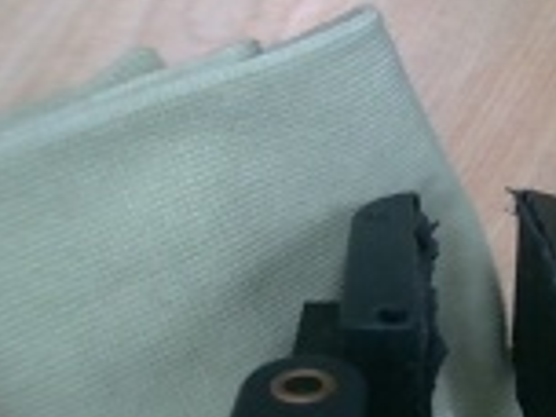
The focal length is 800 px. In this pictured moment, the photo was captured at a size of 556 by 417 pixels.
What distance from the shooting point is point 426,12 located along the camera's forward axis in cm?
14.8

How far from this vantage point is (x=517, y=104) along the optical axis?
144 millimetres

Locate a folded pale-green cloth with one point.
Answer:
[144, 272]

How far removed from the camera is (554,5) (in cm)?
15.0

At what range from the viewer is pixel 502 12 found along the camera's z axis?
0.149m

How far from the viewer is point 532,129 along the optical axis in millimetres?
143

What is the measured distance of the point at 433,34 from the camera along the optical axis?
147mm
